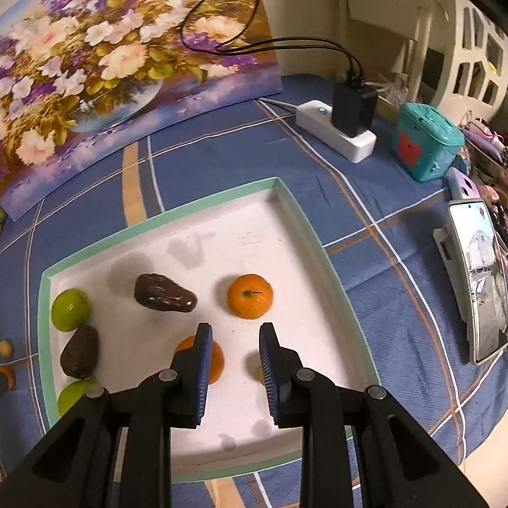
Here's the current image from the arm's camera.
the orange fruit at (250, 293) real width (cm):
3.5
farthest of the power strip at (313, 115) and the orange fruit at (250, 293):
power strip
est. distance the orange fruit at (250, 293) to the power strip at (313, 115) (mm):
259
